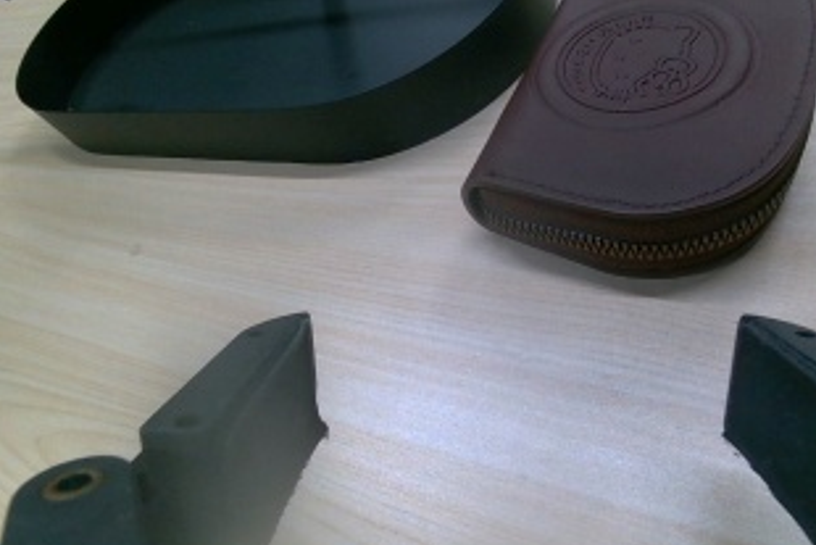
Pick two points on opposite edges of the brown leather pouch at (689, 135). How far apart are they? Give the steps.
Real size ≈ 8.3 cm
Edges: (493, 135), (806, 135)
Size in the image = 806 − 493 = 313 px
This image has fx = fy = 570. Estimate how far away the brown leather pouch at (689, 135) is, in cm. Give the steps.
Depth = focal length × real size ÷ size in the image = 570 × 8.3 ÷ 313 = 15.1 cm
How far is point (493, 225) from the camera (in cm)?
17.5
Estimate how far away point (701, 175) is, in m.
0.14
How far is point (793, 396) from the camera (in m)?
0.08
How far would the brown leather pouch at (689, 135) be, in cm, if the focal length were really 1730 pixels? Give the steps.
Depth = focal length × real size ÷ size in the image = 1730 × 8.3 ÷ 313 = 45.9 cm
